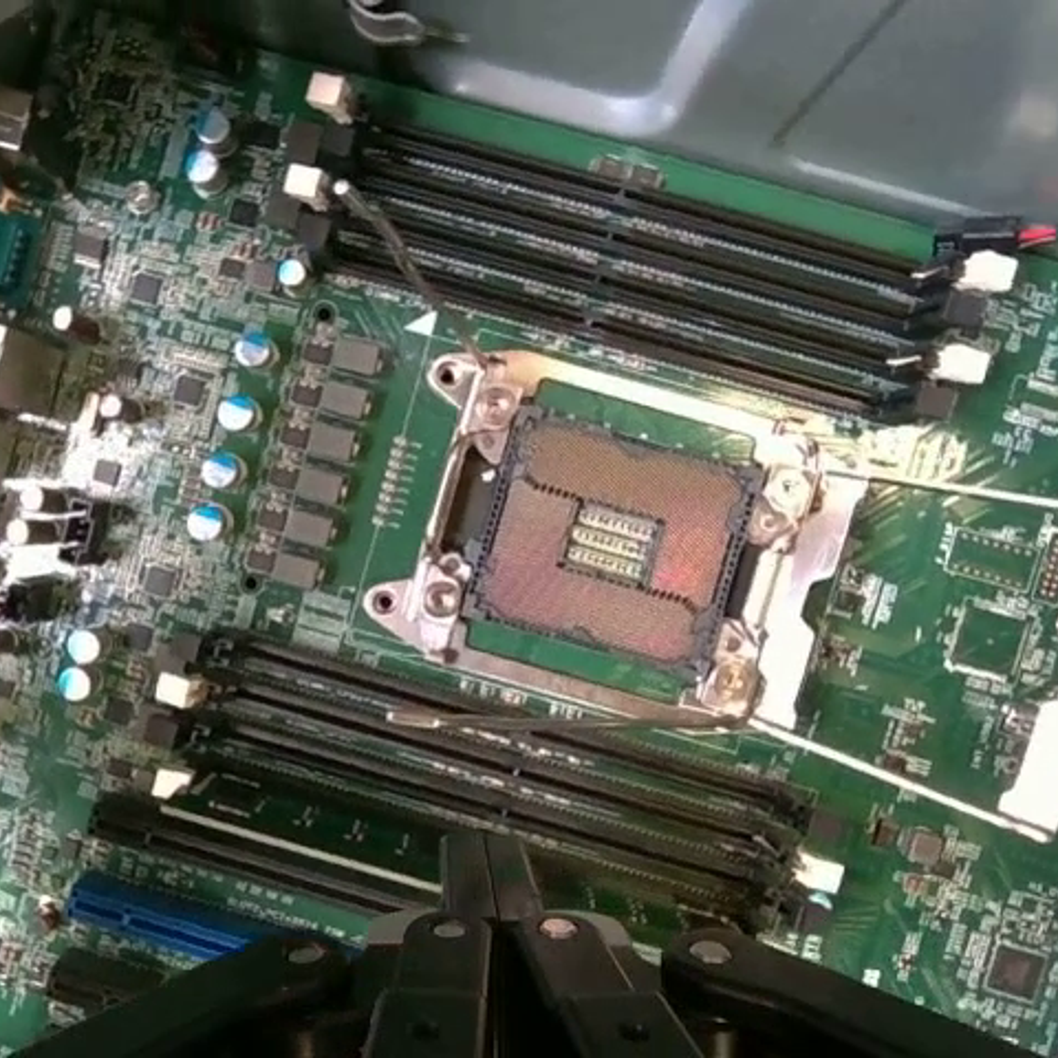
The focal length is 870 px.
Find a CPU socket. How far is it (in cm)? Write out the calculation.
Location: (600, 545)
Endpoints: (437, 493), (805, 599)
Apparent span = √((805 − 437)² + (599 − 493)²) = 383 px
Real span ≈ 8.6 cm
Distance = focal length × real span / apparent span = 870 × 8.6 / 383 = 19.5 cm
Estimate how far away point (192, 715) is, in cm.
19.9
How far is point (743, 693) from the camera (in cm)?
19.9
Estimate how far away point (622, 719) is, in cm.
20.5
